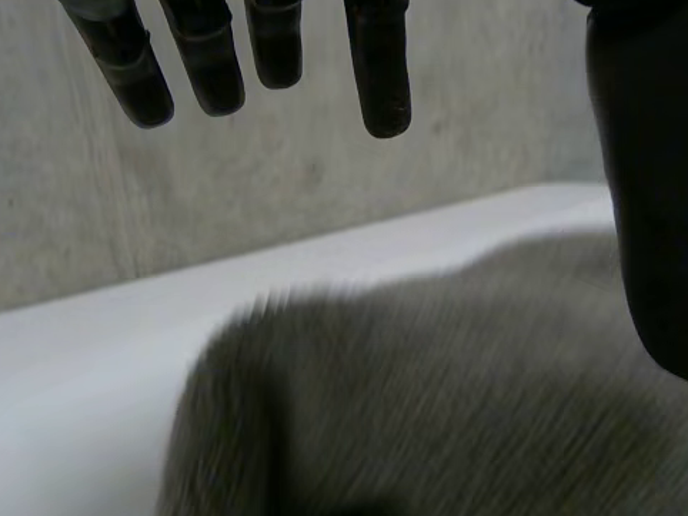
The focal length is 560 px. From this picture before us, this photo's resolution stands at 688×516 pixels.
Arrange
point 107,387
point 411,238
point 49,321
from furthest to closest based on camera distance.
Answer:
point 411,238, point 49,321, point 107,387

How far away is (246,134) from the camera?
1.903 ft

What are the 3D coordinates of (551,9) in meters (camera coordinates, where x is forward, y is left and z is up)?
(0.841, -0.320, 0.385)

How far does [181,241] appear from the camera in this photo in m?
0.558

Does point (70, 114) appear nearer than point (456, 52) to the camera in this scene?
Yes

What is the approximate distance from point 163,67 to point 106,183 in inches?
4.64

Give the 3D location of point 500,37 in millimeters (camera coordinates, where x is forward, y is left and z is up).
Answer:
(780, -222, 314)

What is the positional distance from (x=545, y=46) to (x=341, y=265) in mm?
560

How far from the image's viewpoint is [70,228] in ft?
1.637

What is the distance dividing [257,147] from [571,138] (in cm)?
58.3

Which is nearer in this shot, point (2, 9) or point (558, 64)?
point (2, 9)

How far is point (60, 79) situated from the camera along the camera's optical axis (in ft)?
1.570

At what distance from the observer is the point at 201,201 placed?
56.4cm

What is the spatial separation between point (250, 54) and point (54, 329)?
0.314 metres

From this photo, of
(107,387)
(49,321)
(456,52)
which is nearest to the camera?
(107,387)

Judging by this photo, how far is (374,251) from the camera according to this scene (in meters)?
0.564

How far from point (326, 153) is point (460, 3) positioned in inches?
11.45

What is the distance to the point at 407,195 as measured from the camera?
0.721 meters

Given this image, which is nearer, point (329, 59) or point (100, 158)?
point (100, 158)

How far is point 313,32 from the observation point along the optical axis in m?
0.607

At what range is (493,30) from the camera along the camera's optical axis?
770mm

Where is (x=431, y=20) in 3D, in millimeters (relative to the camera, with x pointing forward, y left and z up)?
(701, -111, 301)

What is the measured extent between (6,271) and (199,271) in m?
0.155
